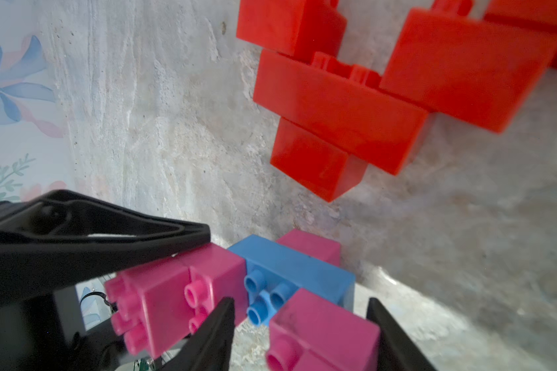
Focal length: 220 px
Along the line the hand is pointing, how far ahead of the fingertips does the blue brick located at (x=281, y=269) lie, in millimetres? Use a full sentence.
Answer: The axial distance from the jaws to the blue brick located at (x=281, y=269) is 7 mm.
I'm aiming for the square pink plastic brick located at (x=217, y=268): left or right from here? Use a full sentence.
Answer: Horizontally, the square pink plastic brick located at (x=217, y=268) is offset from the gripper to the left.
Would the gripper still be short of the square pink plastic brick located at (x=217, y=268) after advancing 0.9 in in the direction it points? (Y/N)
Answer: N
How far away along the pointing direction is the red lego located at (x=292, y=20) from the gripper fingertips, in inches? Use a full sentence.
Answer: The approach depth from the fingertips to the red lego located at (x=292, y=20) is about 1.1 in.
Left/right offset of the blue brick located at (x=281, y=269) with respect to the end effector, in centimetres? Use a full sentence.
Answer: The lateral move that lines the hand up with the blue brick located at (x=281, y=269) is 1.1 cm left.
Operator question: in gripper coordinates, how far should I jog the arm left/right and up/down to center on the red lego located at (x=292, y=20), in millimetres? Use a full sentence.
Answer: To center the red lego located at (x=292, y=20) on the tool axis, the gripper moves 5 mm left and 100 mm up.
